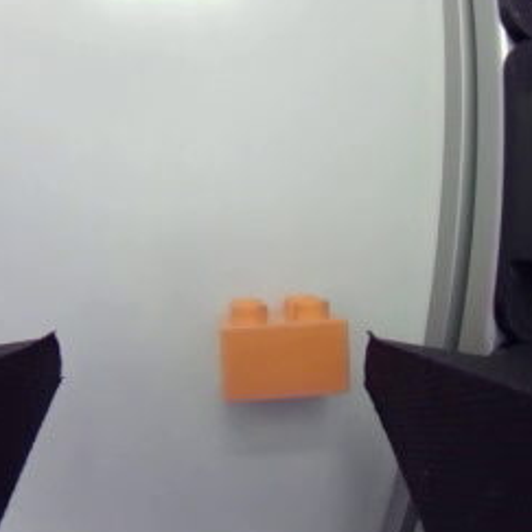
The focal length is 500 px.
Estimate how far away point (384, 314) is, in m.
0.148
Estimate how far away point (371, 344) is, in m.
0.117
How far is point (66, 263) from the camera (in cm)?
15.0
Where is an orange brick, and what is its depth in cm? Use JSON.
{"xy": [283, 347], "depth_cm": 11.6}
